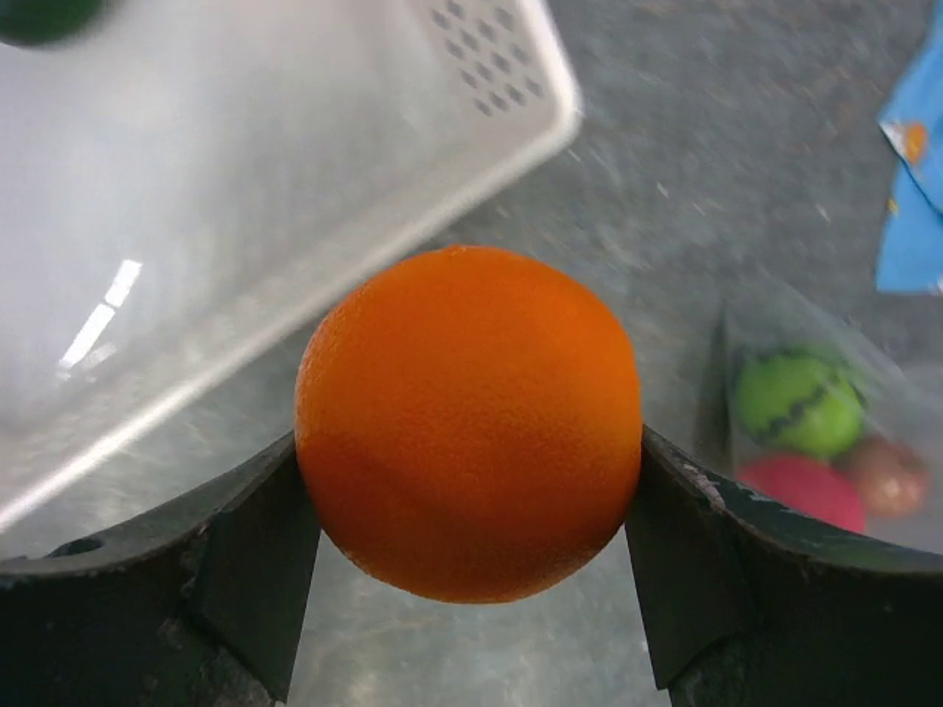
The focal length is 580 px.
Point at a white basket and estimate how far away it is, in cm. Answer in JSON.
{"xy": [221, 161], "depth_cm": 26.4}
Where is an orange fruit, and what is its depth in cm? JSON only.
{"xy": [469, 408], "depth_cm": 10.2}
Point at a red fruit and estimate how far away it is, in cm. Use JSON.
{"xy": [800, 482], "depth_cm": 38.0}
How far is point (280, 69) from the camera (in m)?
0.266
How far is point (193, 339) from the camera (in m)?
0.255
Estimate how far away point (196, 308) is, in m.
0.273
